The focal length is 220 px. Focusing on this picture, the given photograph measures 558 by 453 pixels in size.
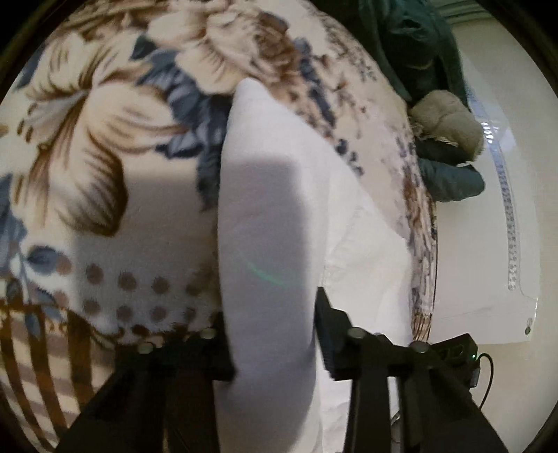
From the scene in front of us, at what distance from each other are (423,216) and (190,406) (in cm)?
56.8

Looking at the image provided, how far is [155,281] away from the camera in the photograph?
0.332 ft

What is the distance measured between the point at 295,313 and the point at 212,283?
5.9 centimetres

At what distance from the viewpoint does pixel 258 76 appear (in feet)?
0.506

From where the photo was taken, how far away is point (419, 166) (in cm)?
51.3

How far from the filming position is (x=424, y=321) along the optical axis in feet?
1.473

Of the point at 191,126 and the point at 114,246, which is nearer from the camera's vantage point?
the point at 114,246

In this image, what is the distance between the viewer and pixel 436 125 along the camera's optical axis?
45.5 cm

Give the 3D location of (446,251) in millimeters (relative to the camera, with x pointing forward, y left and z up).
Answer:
(613, -606, -56)

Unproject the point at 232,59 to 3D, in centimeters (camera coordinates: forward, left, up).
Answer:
(13.6, 4.3, 15.6)

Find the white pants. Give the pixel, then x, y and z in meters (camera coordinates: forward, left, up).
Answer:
(265,223), at (0.103, 0.008, 0.006)

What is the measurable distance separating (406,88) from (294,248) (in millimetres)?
695

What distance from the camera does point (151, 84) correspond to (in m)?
0.095

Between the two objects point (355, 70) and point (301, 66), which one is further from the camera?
point (355, 70)

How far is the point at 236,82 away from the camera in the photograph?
13.9 centimetres

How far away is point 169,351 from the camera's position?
6.5 centimetres

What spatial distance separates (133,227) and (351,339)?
120 millimetres

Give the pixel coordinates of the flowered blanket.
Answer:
[105, 146]

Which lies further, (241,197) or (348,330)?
(241,197)
